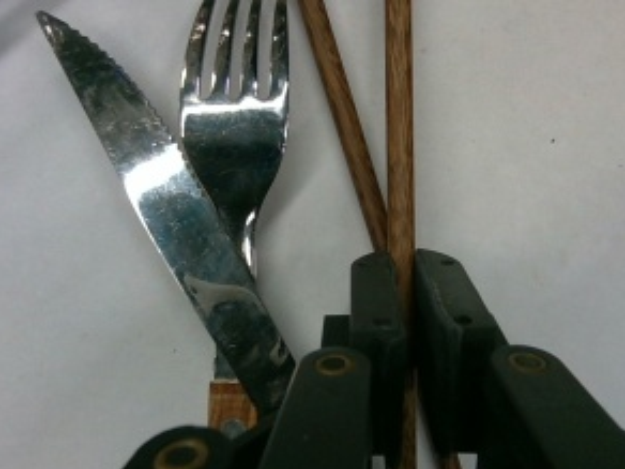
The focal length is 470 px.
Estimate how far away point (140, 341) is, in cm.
11.8
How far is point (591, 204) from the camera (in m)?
0.126
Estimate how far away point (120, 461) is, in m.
0.116
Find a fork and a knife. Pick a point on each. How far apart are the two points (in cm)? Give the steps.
Fork: at (232, 116), depth ~ 10.8 cm
Knife: at (176, 210), depth ~ 10.7 cm
Gap across the image ~ 2.5 cm
Depth gap = 10.8 - 10.7 = 0.1 cm
Total distance = sqrt(gap across the image**2 + depth gap**2) = sqrt(2.5**2 + 0.1**2) = 2.5 cm
